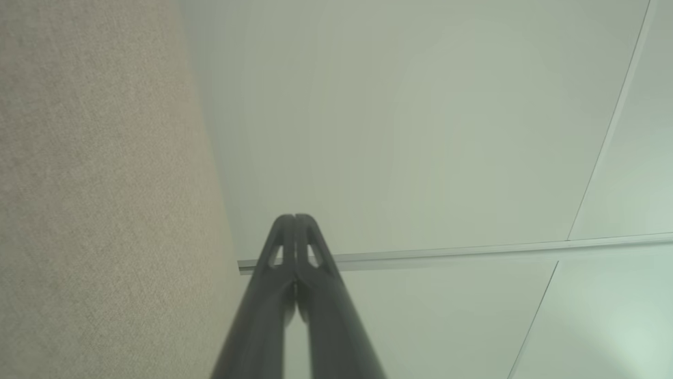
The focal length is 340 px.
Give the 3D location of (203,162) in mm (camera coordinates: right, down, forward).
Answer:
(-167, -34, 410)

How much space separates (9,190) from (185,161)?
21.2 centimetres

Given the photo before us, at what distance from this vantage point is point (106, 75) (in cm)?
21.7

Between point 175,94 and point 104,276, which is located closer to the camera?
point 104,276

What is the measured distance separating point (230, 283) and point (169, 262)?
0.686 ft

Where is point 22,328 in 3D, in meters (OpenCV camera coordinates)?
(-0.152, 0.068, 0.142)

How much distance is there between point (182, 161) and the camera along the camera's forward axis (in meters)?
0.340

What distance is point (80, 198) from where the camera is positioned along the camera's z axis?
18.4 cm

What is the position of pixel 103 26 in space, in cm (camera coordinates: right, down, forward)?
(-16.1, -11.4, 21.8)

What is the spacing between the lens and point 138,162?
250 mm

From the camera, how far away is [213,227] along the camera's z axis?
42.9 cm

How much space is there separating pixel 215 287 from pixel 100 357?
0.217 m

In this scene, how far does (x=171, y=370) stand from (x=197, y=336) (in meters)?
0.060

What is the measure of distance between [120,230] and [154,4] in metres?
0.229

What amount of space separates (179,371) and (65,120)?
23.8 centimetres

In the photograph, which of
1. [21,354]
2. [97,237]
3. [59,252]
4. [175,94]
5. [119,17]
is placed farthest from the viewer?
[175,94]

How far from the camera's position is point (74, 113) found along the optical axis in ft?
0.600

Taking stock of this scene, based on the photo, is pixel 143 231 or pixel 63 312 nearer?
pixel 63 312

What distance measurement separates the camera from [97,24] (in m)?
0.210

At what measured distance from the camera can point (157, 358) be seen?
0.837 ft

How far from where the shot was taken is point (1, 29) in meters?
0.138

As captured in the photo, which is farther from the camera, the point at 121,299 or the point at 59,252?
the point at 121,299

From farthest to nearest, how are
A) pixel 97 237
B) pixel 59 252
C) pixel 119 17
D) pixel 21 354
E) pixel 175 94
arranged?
pixel 175 94 > pixel 119 17 > pixel 97 237 > pixel 59 252 > pixel 21 354
